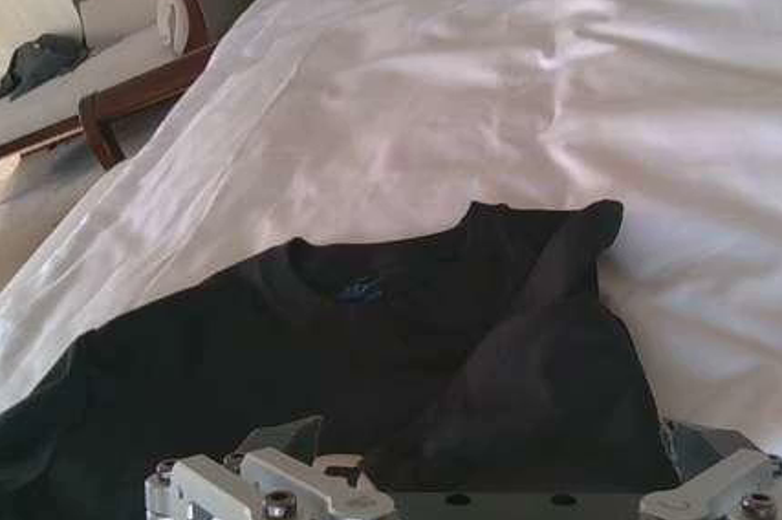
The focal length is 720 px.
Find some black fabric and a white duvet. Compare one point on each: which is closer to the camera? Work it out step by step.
Black fabric: pixel (50, 55), depth ≈ 339.0 cm
White duvet: pixel (726, 32), depth ≈ 60.2 cm
Compare the depths: 60.2 < 339.0
Closer: white duvet
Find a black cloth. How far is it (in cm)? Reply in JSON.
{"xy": [460, 357], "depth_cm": 45.0}
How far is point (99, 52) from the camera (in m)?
3.57
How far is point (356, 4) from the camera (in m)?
1.18
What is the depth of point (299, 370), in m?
0.50
